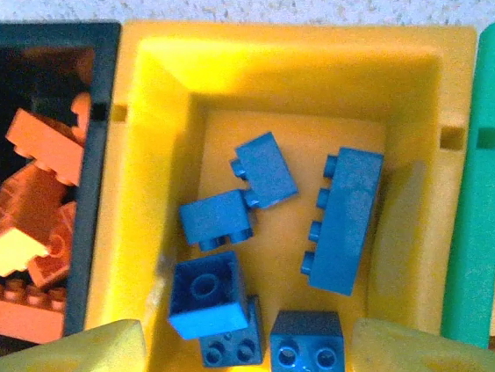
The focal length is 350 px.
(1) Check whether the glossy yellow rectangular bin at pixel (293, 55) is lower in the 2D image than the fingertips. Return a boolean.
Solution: False.
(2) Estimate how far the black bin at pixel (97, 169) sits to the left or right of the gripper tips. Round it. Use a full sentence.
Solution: Measured left/right from the fingertips, the black bin at pixel (97, 169) sits 2 inches left.
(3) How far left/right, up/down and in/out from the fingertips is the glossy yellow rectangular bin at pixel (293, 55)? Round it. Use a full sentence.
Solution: Reaching the glossy yellow rectangular bin at pixel (293, 55) means the fingers travel 1 inch right, 3 inches up and 2 inches forward.
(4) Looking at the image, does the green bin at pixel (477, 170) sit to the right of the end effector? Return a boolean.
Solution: true
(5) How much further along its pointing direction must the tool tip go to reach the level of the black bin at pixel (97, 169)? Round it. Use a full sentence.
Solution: Counting only the direction the gripper points, the black bin at pixel (97, 169) is ahead of the jaw tips by 2 inches.
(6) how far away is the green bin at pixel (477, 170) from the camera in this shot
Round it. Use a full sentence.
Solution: The depth at the green bin at pixel (477, 170) is 4 inches.
